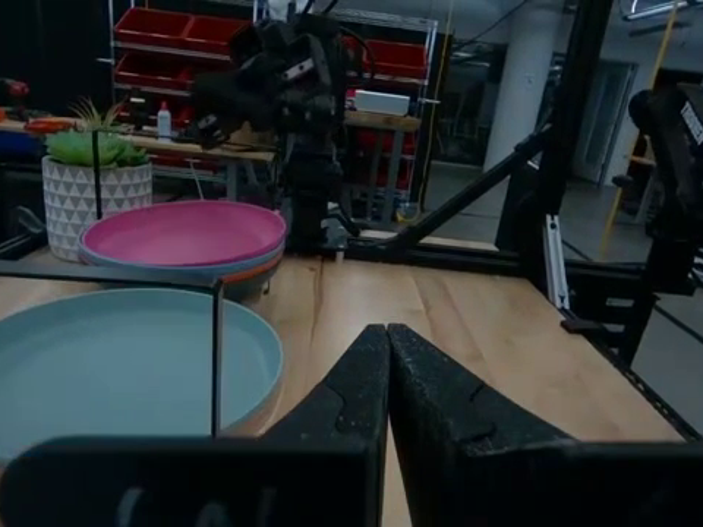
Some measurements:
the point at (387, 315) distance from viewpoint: 23.4 inches.
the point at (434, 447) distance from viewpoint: 2.7 inches.
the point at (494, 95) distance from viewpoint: 183.1 inches.
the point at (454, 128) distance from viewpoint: 186.9 inches.
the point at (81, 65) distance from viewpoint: 148.4 inches.
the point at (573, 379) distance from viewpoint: 19.7 inches.
